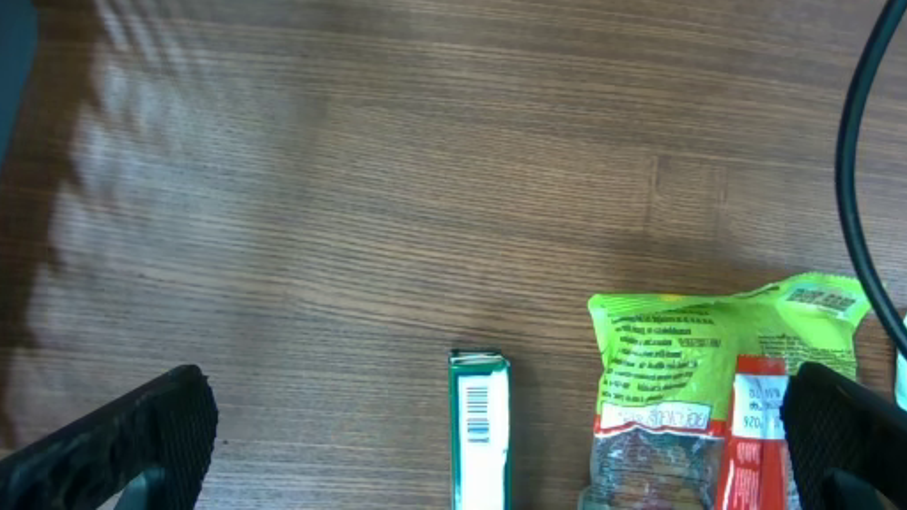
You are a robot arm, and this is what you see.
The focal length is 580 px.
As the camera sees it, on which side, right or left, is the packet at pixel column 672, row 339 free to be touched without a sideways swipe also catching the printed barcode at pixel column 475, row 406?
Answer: Right
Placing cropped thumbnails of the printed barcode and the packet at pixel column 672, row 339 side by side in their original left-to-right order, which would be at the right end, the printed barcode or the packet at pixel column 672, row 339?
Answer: The packet
